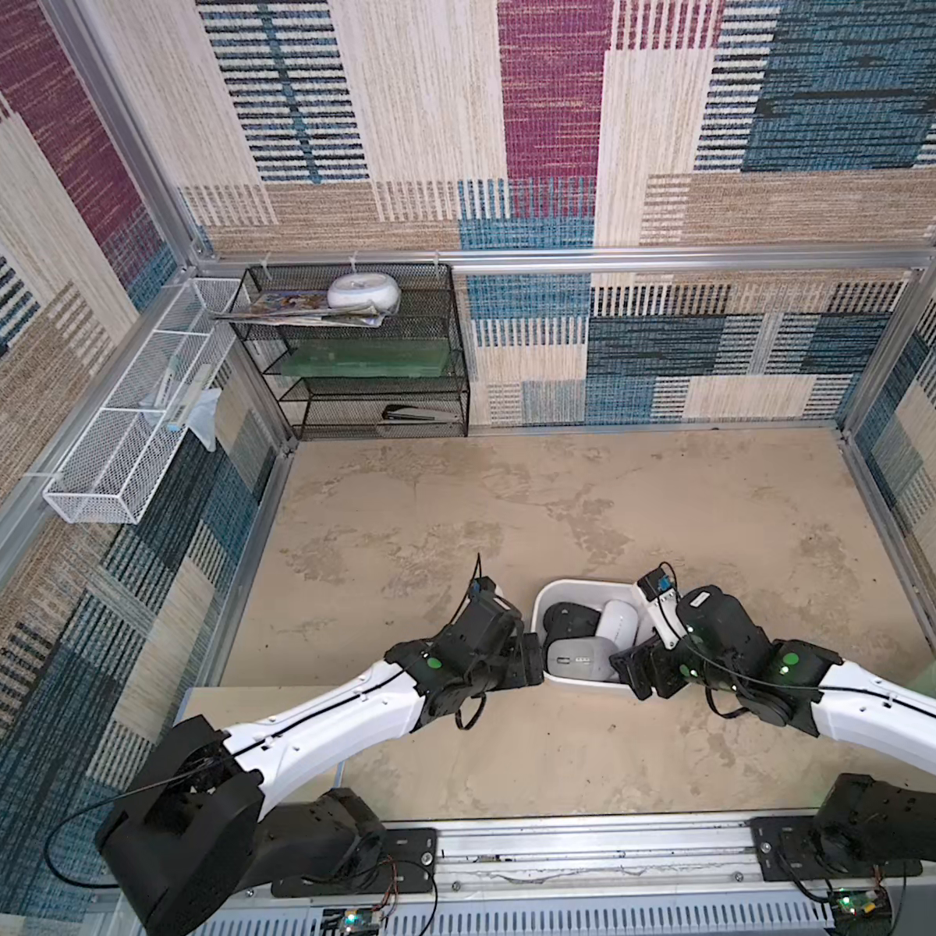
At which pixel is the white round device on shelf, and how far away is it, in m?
(378, 294), 0.899 m
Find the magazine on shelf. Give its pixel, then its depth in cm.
(300, 306), 93.5 cm
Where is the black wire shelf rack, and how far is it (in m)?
(341, 352), 0.998 m
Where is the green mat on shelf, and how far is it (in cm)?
(327, 359), 99.8 cm
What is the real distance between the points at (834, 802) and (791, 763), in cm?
13.0
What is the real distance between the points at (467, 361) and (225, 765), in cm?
82.3
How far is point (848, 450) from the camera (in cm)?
123.0
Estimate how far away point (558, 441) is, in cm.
121.0
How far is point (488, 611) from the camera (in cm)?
65.8
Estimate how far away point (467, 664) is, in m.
0.649
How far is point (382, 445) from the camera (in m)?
1.200
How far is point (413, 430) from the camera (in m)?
1.099
